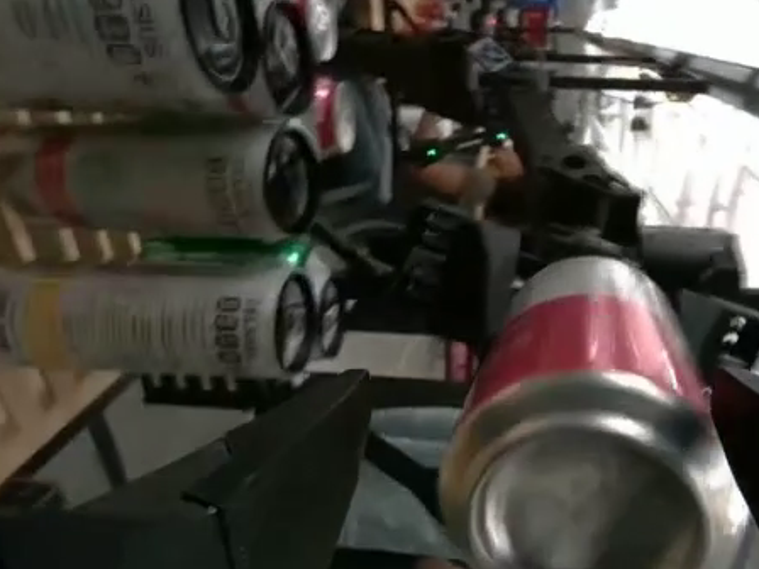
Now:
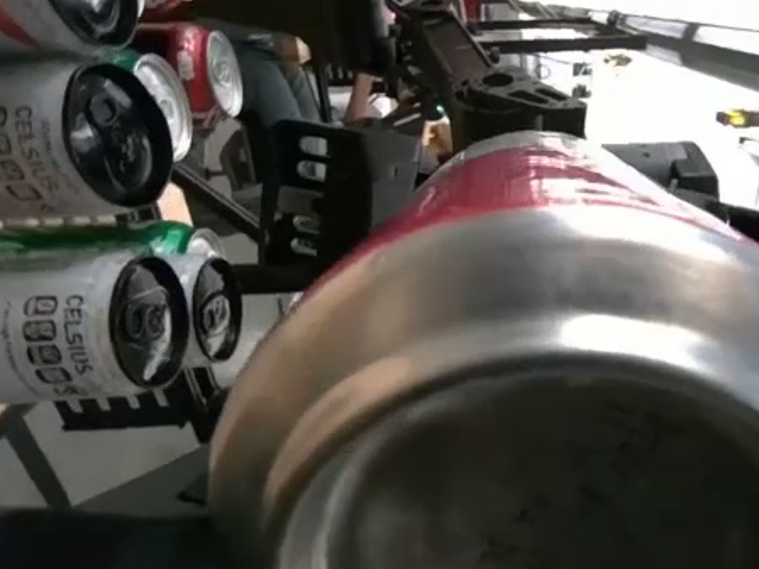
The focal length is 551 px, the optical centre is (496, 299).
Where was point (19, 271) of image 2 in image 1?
[209, 276]
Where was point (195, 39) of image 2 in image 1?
[327, 89]
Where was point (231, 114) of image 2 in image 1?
[345, 150]
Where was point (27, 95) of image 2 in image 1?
[242, 152]
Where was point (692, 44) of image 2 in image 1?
[755, 91]
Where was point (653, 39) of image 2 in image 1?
[716, 83]
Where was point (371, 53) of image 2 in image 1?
[461, 100]
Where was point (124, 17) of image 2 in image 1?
[305, 92]
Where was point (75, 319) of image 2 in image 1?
[251, 317]
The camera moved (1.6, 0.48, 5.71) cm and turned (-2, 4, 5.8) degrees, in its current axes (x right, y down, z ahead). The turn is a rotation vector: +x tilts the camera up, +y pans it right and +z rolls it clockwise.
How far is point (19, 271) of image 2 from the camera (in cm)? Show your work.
Match in image 1: (209, 276)
Lens distortion: small
With the camera's turn undone = (209, 276) rotated by (2, -4, -5.8) degrees = (156, 288)
Shift in x = 156 − 19 = 137 px
Pixels from centre = 156 − 496 = -340 px
Depth = (focal length × move right − pixels from centre × move ahead) / shift = (551 × 1.6 − (-340) × 5.71) / 137 = (881.6 − (-1941.4)) / 137 = 2823 / 137 = 20.6 cm
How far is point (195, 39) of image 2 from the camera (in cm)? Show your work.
Match in image 1: (327, 89)
Lens distortion: small
With the camera's turn undone = (327, 89) rotated by (2, -4, -5.8) degrees = (259, 82)
Shift in x = 259 − 195 = 64 px
Pixels from centre = 259 − 496 = -237 px
Depth = (focal length × move right − pixels from centre × move ahead) / shift = (551 × 1.6 − (-237) × 5.71) / 64 = (881.6 − (-1353.27)) / 64 = 2234.87 / 64 = 34.9 cm
